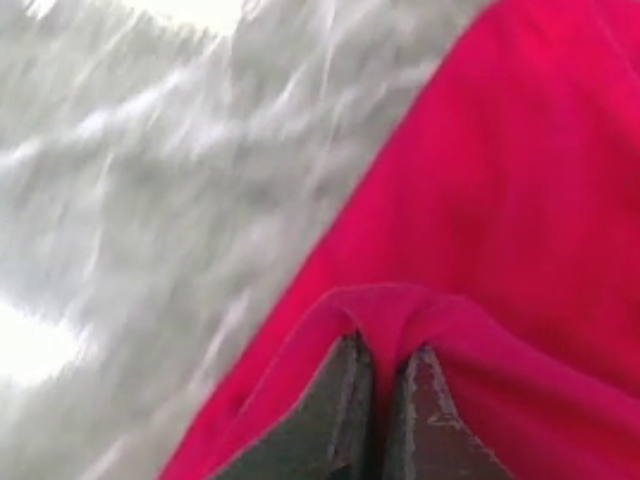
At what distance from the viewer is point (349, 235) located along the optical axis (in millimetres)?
234

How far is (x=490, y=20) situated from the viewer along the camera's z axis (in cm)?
22.9

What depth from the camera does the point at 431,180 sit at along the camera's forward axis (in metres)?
0.231

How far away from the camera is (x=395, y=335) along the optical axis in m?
0.154

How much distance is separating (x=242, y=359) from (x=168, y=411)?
0.075 ft

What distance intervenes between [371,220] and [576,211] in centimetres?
5.3

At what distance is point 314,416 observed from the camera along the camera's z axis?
0.356 feet

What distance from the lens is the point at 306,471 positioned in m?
0.092

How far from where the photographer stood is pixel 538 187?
0.232 m

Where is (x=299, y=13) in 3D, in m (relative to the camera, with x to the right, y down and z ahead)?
(-0.004, -0.054, 0.226)

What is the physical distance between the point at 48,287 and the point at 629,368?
0.148 metres

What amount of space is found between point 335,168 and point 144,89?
49 mm

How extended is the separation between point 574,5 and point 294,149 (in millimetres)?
78

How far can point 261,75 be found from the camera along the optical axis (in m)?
0.228

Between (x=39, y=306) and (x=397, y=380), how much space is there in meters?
0.134

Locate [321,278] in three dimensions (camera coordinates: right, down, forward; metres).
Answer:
(0.001, 0.010, 0.235)

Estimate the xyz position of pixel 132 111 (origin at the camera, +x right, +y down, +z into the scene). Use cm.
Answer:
(-4.3, -3.0, 22.7)

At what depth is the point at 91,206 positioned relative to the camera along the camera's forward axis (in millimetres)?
231
